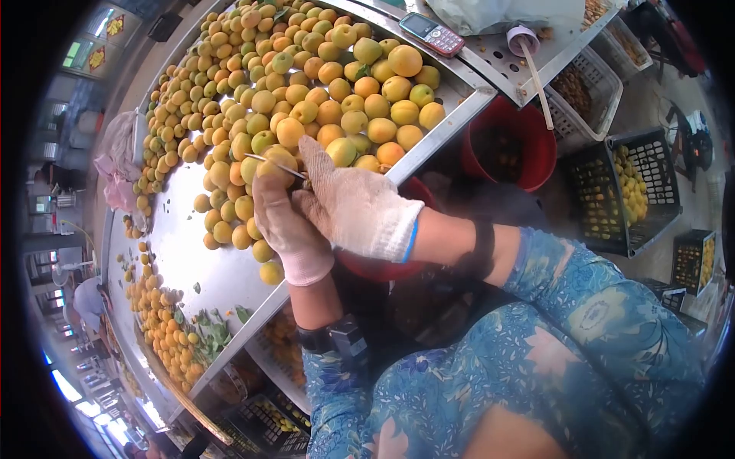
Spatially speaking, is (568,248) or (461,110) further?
(461,110)

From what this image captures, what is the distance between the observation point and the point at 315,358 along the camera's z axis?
9.83 inches

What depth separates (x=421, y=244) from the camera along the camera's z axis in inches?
8.42

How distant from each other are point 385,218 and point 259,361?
688 mm

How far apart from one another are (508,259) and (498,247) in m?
0.017

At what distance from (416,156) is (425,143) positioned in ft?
0.073

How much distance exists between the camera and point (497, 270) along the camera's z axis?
21.7 cm

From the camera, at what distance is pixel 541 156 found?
1.674 feet

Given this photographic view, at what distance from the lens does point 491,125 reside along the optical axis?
2.098ft

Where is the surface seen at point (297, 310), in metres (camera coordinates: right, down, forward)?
(-0.100, 0.098, 0.250)

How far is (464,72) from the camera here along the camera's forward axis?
0.290m

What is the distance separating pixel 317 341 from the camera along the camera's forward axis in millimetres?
245

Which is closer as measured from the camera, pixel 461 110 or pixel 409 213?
pixel 409 213

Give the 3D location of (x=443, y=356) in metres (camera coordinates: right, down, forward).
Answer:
(0.072, 0.158, 0.250)

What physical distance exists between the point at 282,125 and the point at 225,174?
0.151m

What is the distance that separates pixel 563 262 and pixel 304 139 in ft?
1.010

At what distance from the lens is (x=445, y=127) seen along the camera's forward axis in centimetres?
29.8

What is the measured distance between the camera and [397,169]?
307 millimetres

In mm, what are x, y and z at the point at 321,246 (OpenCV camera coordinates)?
(-66, 21, 245)

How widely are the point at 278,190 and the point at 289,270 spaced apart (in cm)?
8.3
